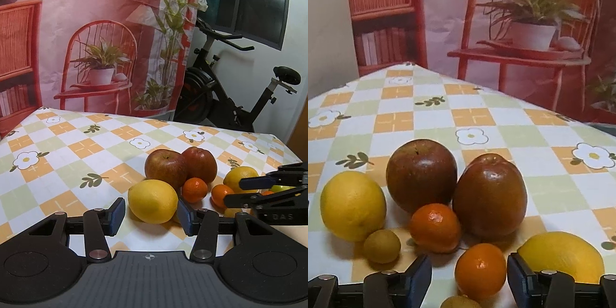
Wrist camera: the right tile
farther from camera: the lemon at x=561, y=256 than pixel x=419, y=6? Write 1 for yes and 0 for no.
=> 0
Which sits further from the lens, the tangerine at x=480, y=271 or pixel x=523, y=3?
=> Pixel x=523, y=3.
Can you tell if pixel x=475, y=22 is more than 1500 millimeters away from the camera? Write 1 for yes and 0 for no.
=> 0
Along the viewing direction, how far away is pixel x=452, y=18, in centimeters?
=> ~76 centimeters.
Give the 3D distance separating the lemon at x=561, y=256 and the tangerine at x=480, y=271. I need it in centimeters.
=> ~5 centimeters.
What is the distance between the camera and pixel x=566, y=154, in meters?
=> ~0.34 meters.
